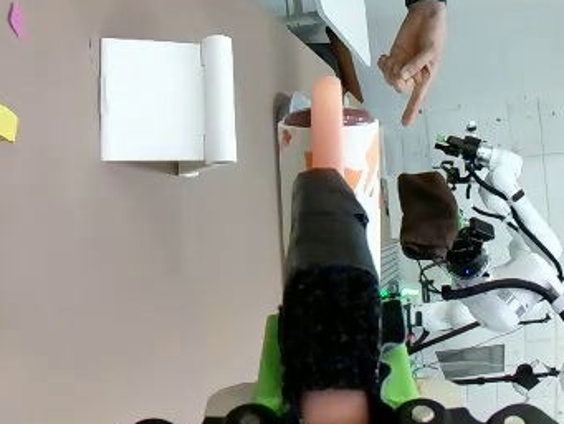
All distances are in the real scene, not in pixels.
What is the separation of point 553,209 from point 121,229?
11.748 feet

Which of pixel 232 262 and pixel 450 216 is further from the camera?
pixel 450 216

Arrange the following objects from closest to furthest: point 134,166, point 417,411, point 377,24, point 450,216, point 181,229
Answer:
point 417,411 → point 134,166 → point 181,229 → point 450,216 → point 377,24

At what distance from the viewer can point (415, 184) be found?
100.7cm

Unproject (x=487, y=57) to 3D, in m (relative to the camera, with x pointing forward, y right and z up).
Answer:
(3.710, 1.354, 0.999)

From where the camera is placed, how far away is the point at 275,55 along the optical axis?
0.891 m

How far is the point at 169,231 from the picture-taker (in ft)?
1.835

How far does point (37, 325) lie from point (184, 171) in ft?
0.805

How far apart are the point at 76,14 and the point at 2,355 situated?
0.260 m

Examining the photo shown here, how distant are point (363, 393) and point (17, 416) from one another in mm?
318

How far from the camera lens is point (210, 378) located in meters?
0.615

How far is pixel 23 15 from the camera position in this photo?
0.372 meters

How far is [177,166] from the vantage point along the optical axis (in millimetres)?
571

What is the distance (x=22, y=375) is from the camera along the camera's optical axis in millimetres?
356

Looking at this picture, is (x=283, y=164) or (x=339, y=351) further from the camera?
(x=283, y=164)

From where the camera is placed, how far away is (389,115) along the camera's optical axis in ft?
12.988

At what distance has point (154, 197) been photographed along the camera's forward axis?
536mm

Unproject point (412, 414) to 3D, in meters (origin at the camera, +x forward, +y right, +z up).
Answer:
(0.098, 0.022, -0.035)

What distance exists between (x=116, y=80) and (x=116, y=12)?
0.072 meters

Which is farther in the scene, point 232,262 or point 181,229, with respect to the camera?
point 232,262

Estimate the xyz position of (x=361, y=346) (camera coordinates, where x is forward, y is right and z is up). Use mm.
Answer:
(108, 14, -25)

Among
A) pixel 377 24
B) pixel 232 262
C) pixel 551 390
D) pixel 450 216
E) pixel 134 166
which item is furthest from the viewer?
pixel 377 24
